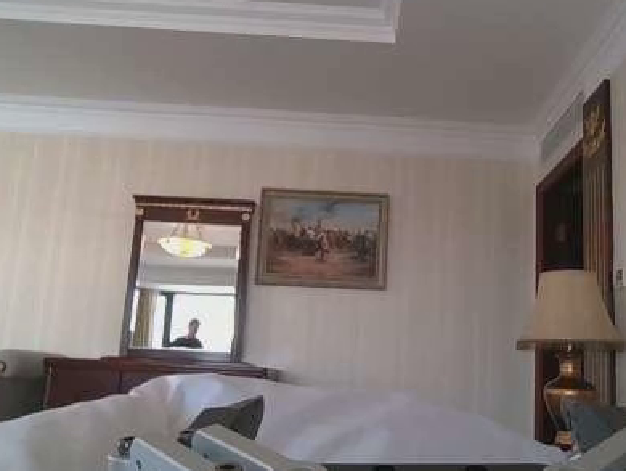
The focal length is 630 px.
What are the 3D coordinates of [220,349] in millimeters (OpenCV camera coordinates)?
(-540, 682, 3793)

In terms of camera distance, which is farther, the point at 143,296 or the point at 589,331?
the point at 143,296

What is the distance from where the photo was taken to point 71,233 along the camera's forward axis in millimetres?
4044

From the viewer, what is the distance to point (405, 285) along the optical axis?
150.92 inches

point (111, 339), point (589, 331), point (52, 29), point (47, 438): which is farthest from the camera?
point (111, 339)

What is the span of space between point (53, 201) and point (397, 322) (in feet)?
7.396

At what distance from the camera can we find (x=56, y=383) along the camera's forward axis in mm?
3357

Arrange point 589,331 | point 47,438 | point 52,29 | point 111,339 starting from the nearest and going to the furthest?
point 47,438, point 589,331, point 52,29, point 111,339

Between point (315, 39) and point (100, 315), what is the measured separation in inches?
81.76

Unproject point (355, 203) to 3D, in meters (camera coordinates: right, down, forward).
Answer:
(0.274, -0.198, 3.958)

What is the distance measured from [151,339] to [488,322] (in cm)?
202.9

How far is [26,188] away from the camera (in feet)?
13.546

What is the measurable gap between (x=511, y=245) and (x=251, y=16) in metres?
2.022

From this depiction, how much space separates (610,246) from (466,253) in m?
1.269

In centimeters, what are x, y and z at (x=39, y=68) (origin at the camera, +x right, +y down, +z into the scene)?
(-153.7, -94.2, 378.8)

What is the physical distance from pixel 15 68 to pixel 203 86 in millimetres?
1049

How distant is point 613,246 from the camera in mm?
2602

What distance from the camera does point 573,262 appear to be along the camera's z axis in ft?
11.794

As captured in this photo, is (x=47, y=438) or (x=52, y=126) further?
(x=52, y=126)

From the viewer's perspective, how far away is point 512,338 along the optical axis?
145.68 inches

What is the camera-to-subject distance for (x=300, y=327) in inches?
150.41

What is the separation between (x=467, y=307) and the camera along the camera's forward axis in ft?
12.382

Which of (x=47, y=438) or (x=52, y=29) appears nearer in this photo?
(x=47, y=438)
